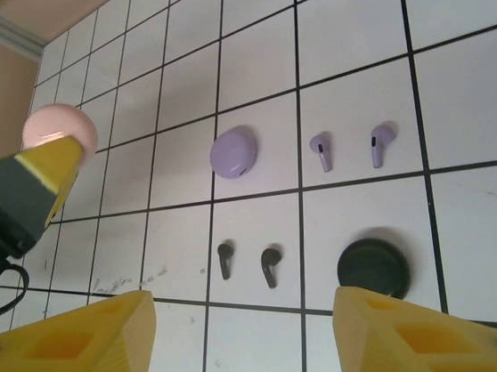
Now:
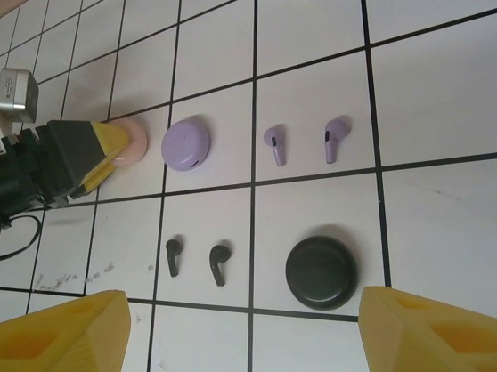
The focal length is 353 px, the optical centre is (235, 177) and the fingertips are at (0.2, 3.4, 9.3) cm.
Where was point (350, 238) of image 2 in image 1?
[401, 240]
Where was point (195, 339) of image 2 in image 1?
[249, 339]
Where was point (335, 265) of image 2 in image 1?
[387, 266]
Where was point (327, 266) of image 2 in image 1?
[379, 267]
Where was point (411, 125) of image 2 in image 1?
[459, 128]
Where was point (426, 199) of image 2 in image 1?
[477, 201]
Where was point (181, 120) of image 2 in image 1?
[227, 131]
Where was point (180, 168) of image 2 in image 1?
[228, 176]
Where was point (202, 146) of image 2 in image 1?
[249, 154]
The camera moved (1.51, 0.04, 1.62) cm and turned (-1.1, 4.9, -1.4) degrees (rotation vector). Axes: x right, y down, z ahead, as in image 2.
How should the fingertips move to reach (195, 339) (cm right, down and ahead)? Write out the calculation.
Same point in image 1: (249, 339)
Lens distortion: small
Without the rotation = (249, 339) rotated by (1.1, -4.9, 1.4) degrees = (215, 331)
Parallax in x = 215 - 195 = 20 px
Pixels from centre = 215 - 235 = -20 px
Depth = (focal length * move right - pixels from centre * move ahead) / parallax = (353 * 1.51 - (-20) * 1.62) / 20 = (533.03 - (-32.4)) / 20 = 565.43 / 20 = 28.3 cm
Right of the camera ≈ -3.2 cm
Down from the camera ≈ 13.1 cm
From the fingertips = (right, down, depth) - fingertips = (-3.2, 13.1, 28.3) - (0.2, 3.4, 9.3) = (-3.4, 9.7, 19.0) cm
If I closed now, would that point be between the fingertips? no
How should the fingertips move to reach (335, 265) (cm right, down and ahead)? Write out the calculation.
Same point in image 1: (387, 266)
Lens distortion: small
Without the rotation = (387, 266) rotated by (1.1, -4.9, 1.4) degrees = (350, 259)
Parallax in x = 350 - 335 = 15 px
Pixels from centre = 350 - 235 = 115 px
Depth = (focal length * move right - pixels from centre * move ahead) / parallax = (353 * 1.51 - 115 * 1.62) / 15 = (533.03 - 186.3) / 15 = 346.73 / 15 = 23.1 cm
Right of the camera = (x - centre x) * depth / focal length = (335 - 235) * 23.1 / 353 = 6.5 cm
Down from the camera = (y - centre y) * depth / focal length = (265 - 177) * 23.1 / 353 = 5.8 cm
From the fingertips = (right, down, depth) - fingertips = (6.5, 5.8, 23.1) - (0.2, 3.4, 9.3) = (6.3, 2.4, 13.8) cm
If I closed now, would that point be between the fingertips? no
